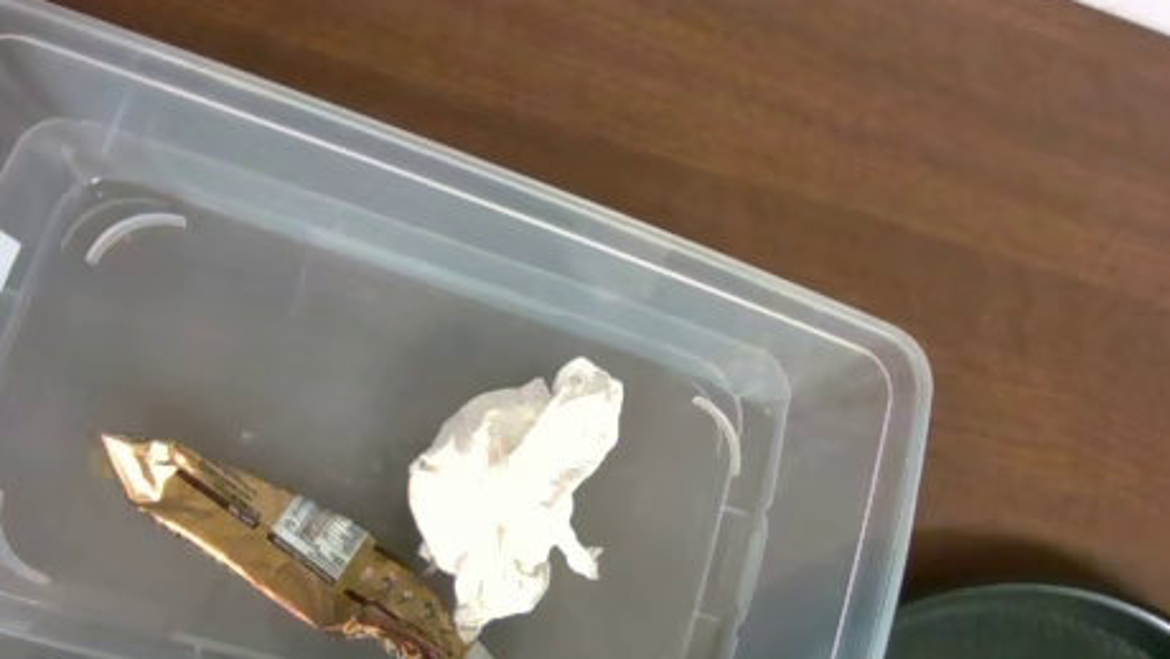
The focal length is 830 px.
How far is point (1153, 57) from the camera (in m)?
0.44
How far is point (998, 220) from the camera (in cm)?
41.1
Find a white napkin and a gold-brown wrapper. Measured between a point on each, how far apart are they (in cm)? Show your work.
White napkin: at (525, 443), depth ≈ 30.0 cm
Gold-brown wrapper: at (298, 550), depth ≈ 29.9 cm
Offset in the image plane ≈ 9.1 cm
Depth offset = 30.0 - 29.9 = 0.1 cm
Straight-line distance = √(offset in the image plane² + depth offset²) = √(9.1² + 0.1²) = 9.1 cm
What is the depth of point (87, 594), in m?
0.30
